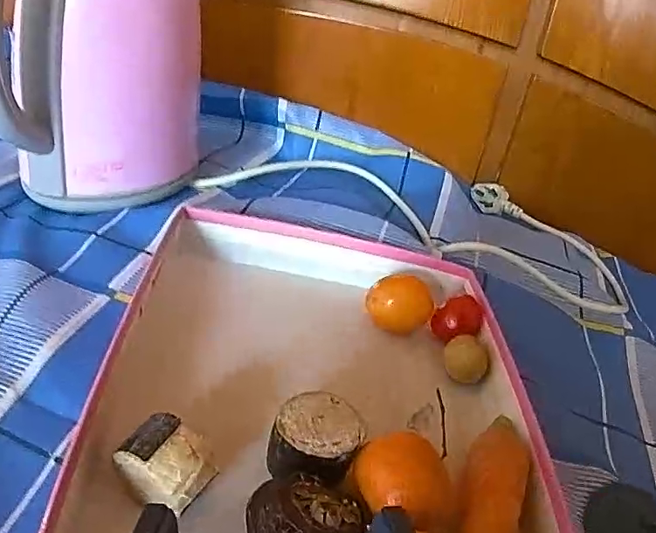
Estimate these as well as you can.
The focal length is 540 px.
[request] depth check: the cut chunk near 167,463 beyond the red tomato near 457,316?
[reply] No.
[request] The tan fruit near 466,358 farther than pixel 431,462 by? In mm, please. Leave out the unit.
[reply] 91
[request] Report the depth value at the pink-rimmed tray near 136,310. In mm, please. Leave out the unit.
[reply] 231
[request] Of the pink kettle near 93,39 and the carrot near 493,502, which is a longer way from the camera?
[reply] pink kettle
